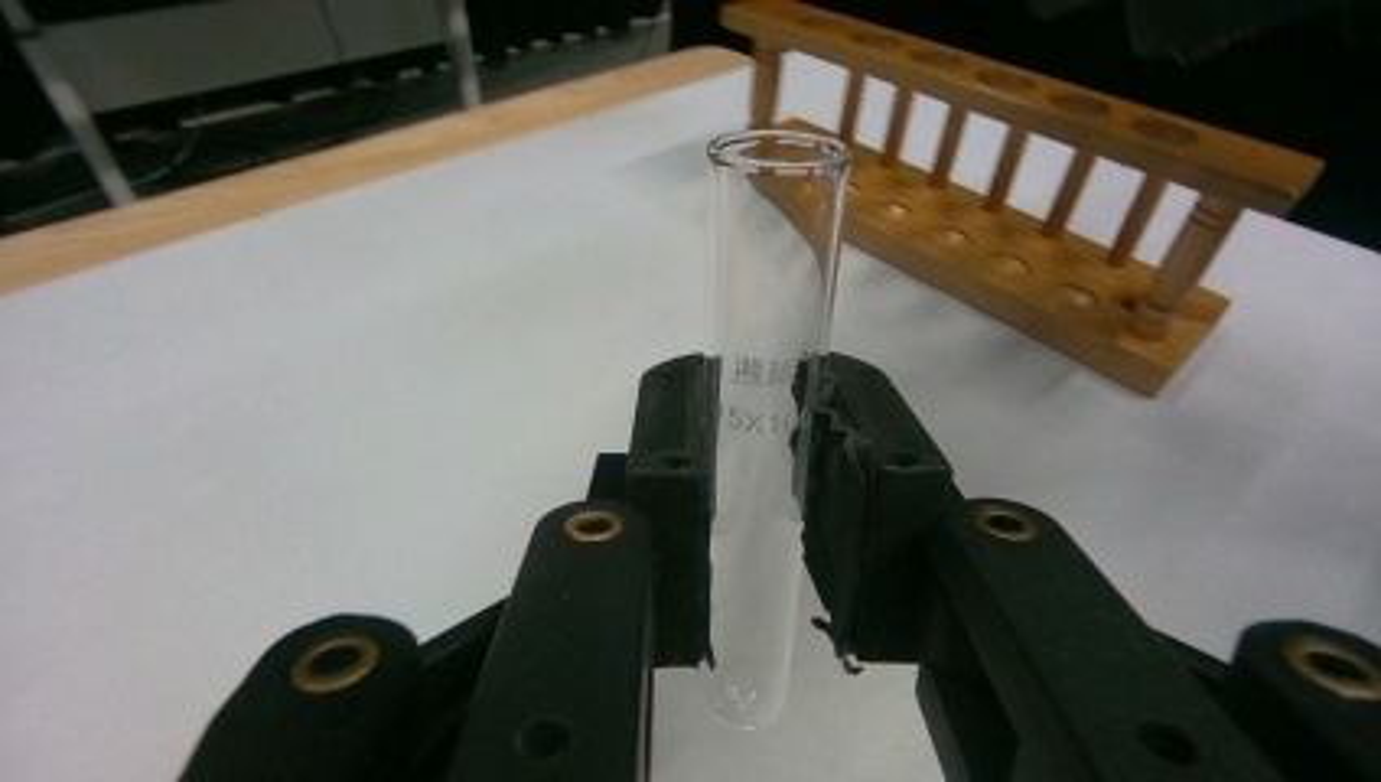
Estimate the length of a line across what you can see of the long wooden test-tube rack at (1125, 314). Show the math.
Actual size ≈ 9.2 cm
Opposite edges: (958, 299), (1027, 71)
Size in pixels = √((1027 − 958)² + (299 − 71)²) = 238 px
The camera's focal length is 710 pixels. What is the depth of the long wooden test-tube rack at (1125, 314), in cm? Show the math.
Depth = focal length × actual size / size in pixels = 710 × 9.2 / 238 = 27.4 cm
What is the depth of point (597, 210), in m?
0.356
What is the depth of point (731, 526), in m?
0.095
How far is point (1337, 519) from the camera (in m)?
0.230
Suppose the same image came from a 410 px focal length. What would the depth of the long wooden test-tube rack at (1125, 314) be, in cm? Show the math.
Depth = focal length × actual size / size in pixels = 410 × 9.2 / 238 = 15.8 cm
